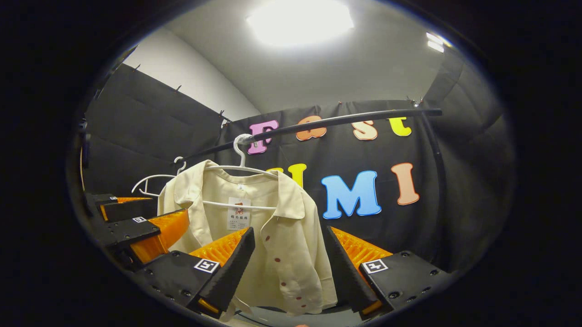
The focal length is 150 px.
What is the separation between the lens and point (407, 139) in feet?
2.587

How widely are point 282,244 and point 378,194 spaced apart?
687 millimetres

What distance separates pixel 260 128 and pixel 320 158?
2.003 ft

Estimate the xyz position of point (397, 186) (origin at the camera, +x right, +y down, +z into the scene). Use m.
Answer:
(0.644, 0.151, 0.707)

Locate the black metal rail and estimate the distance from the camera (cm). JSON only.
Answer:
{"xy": [345, 119], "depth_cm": 25.8}

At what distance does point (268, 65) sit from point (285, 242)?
2484mm

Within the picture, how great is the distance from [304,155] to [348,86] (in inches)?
81.17

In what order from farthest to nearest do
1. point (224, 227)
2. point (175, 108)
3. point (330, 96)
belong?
1. point (330, 96)
2. point (175, 108)
3. point (224, 227)

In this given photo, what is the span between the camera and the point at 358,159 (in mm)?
852

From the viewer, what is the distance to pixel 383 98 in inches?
83.19

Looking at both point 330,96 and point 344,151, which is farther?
point 330,96

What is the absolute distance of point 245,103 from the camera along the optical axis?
2588mm

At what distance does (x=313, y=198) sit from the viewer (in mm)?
837

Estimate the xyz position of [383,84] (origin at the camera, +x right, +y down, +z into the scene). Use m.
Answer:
(1.604, -1.574, 1.811)

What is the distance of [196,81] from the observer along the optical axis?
4.842ft

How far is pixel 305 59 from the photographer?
164.1cm

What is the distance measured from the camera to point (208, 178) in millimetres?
282

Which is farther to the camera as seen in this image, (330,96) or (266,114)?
(330,96)

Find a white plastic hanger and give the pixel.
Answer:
(243, 168)
